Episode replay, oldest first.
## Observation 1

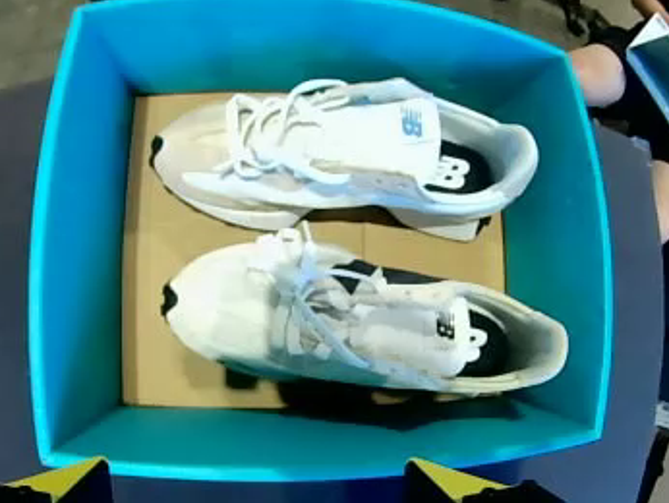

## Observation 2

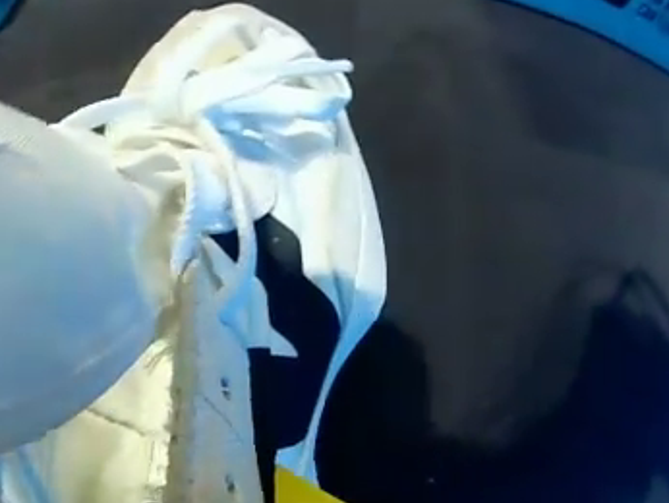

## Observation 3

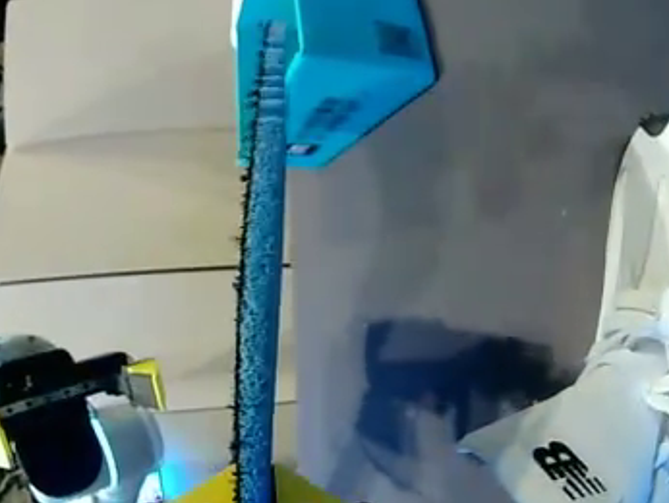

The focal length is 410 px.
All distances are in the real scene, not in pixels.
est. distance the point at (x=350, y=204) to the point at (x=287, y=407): 1610 mm
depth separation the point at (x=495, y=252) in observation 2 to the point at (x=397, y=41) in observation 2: 38 mm
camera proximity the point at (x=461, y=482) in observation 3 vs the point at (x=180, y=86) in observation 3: the point at (x=461, y=482) in observation 3
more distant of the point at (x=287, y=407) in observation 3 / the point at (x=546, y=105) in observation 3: the point at (x=287, y=407) in observation 3
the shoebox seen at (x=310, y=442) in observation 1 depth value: 233 mm
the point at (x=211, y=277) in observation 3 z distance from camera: 1559 mm
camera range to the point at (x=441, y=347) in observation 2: 188 mm
